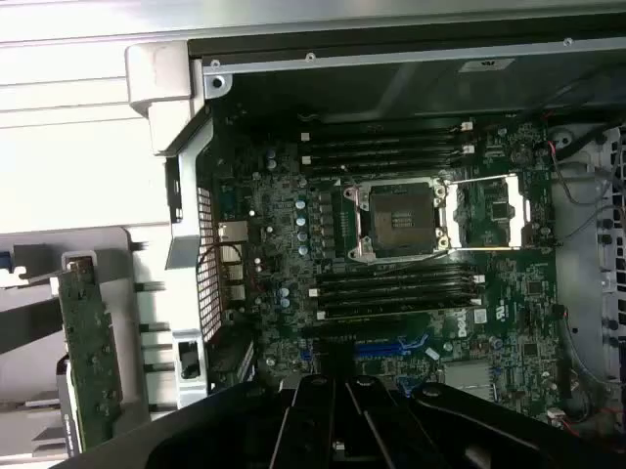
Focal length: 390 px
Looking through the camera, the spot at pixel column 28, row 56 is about 36 cm away.
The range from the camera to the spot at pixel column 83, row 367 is 30 cm.
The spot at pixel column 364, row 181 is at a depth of 35 cm.
